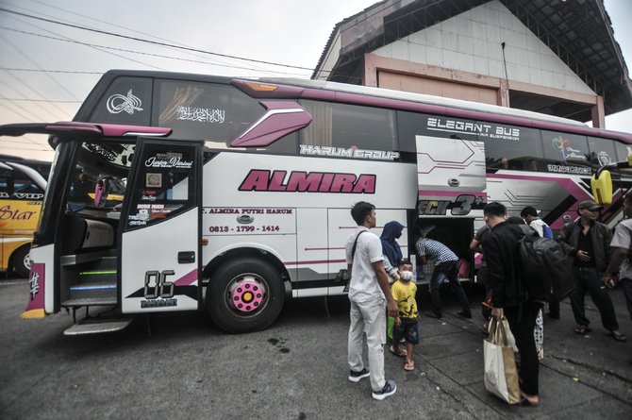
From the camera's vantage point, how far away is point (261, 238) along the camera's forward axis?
4410mm

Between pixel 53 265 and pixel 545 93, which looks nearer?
pixel 53 265

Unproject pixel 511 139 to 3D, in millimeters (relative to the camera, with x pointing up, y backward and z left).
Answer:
(1427, -6129, -3948)

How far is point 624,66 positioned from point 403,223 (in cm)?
1738

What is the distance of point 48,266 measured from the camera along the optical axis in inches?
149

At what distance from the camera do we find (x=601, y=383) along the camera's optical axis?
3.05 m

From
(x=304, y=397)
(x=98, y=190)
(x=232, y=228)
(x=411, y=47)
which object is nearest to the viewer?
(x=304, y=397)

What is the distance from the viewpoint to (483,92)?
13062 mm

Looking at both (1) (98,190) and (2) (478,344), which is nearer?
(2) (478,344)

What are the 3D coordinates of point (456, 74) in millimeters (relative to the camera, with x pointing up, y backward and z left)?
(5588, -12500, -5762)

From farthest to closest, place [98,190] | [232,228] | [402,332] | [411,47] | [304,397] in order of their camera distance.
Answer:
[411,47] > [98,190] > [232,228] > [402,332] > [304,397]

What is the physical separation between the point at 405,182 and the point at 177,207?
3548 mm

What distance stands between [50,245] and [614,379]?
6577mm

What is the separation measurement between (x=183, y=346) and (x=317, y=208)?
260 centimetres

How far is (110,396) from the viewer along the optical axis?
284cm

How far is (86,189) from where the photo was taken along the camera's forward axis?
4887mm

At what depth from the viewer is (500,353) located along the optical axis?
2635 mm

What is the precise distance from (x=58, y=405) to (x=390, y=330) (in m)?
3.31

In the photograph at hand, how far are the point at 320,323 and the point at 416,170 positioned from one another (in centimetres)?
300

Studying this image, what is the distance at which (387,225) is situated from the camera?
4031 millimetres

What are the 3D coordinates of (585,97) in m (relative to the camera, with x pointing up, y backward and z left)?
(5.48, -14.83, -13.14)

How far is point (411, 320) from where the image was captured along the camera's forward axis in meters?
3.32

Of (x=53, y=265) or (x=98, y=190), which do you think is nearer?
(x=53, y=265)
